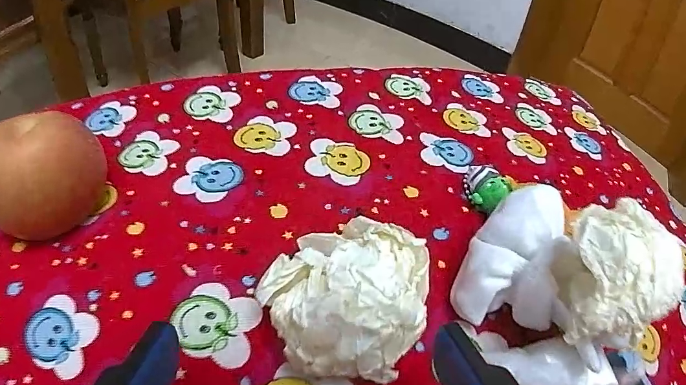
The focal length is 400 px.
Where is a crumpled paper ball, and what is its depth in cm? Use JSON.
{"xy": [354, 298], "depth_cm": 11.7}
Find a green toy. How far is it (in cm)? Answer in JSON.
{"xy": [490, 187], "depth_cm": 20.4}
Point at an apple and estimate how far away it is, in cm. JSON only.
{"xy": [40, 174], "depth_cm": 15.5}
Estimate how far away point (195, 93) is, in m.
0.268
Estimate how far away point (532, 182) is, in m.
0.231
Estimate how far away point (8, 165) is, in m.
0.148
